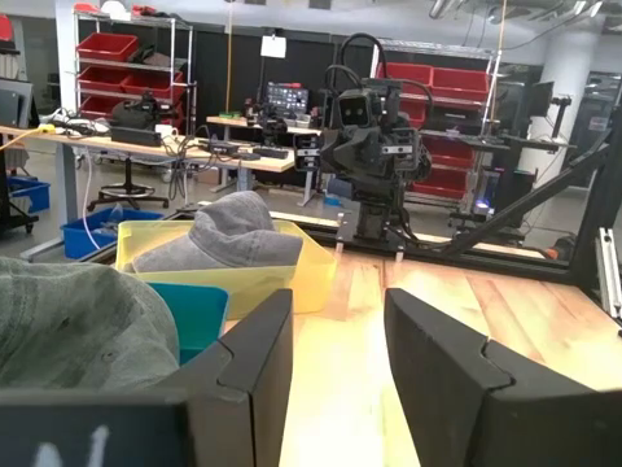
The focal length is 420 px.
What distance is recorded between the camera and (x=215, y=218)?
1.758 ft

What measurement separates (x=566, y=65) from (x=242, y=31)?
3.462 m

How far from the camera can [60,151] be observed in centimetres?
269.7

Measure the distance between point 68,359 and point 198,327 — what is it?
180mm

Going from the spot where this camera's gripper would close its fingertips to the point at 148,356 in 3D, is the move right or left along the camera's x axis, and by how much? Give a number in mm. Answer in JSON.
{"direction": "left", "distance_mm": 103}

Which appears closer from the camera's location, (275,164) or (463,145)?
(275,164)

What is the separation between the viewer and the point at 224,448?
4.8 centimetres

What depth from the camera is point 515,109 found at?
13.496ft

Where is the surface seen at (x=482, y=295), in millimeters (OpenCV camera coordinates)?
(262, 94, 644)

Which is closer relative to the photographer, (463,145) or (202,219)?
(202,219)

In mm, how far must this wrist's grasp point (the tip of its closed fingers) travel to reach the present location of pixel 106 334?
190

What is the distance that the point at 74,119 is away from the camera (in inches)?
96.84

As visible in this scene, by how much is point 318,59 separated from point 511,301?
14.764 feet

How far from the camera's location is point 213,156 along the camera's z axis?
215.3 cm

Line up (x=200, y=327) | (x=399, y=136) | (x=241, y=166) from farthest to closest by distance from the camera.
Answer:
1. (x=241, y=166)
2. (x=399, y=136)
3. (x=200, y=327)

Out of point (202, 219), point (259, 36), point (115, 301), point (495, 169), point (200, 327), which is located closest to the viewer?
point (115, 301)

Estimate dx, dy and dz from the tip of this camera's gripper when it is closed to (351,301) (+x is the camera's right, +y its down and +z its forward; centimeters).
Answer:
(4.7, 7.2, 46.1)

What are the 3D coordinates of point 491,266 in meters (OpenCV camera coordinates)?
(0.322, 0.059, 0.752)

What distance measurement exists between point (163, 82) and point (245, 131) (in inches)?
42.67

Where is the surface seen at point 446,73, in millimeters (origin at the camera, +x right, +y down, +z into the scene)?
(1370, -1624, 4285)

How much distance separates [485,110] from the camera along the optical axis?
409.2cm

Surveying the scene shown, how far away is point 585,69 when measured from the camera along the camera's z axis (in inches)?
171.72

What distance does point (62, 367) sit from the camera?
231mm

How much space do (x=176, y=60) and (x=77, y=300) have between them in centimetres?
509.5

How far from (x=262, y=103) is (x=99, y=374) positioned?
478.3 centimetres

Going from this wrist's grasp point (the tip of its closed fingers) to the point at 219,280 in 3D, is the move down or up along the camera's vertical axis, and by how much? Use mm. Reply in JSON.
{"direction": "down", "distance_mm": 32}
